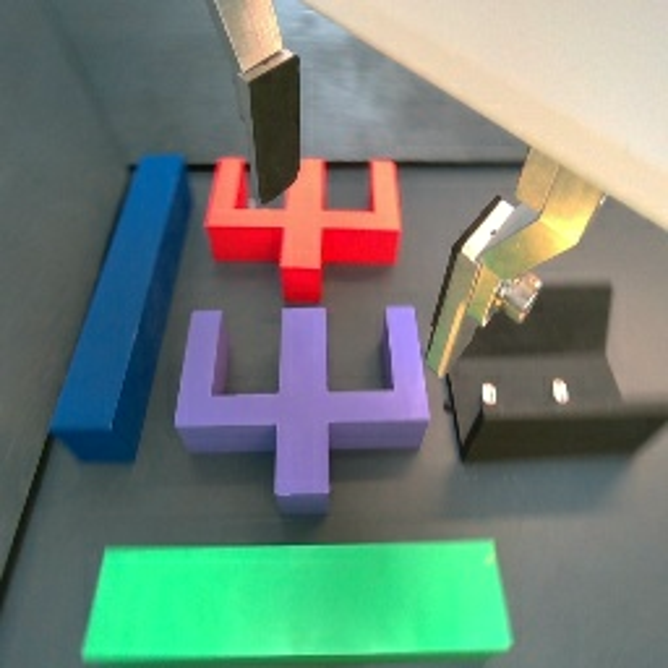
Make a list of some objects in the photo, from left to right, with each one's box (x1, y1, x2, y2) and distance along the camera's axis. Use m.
1. blue rectangular block: [52, 157, 190, 462], 0.245 m
2. green rectangular block: [84, 540, 511, 665], 0.198 m
3. purple trident-shaped block: [175, 308, 431, 514], 0.249 m
4. red trident-shaped block: [206, 159, 402, 303], 0.319 m
5. black metal bracket: [446, 284, 668, 459], 0.286 m

